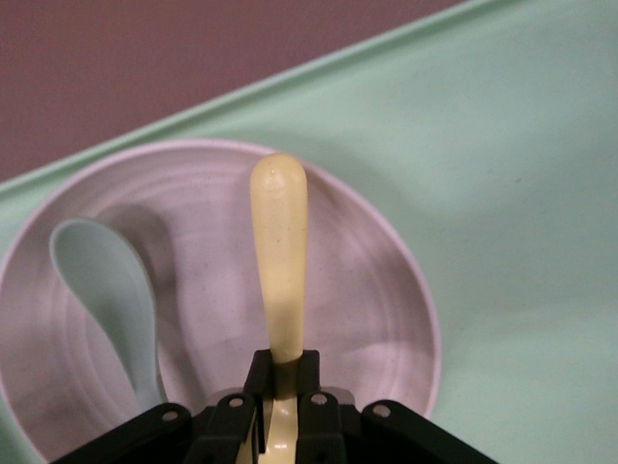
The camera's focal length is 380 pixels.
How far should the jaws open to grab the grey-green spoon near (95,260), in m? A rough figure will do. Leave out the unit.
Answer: 0.03
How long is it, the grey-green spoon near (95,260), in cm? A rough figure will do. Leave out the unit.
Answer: 8
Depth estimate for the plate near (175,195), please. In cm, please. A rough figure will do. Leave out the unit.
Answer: 17
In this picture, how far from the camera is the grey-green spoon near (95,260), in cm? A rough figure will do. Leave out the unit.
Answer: 17
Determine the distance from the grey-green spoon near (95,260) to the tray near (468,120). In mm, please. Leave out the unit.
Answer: 177
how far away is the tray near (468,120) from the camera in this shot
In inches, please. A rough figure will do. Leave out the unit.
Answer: 6
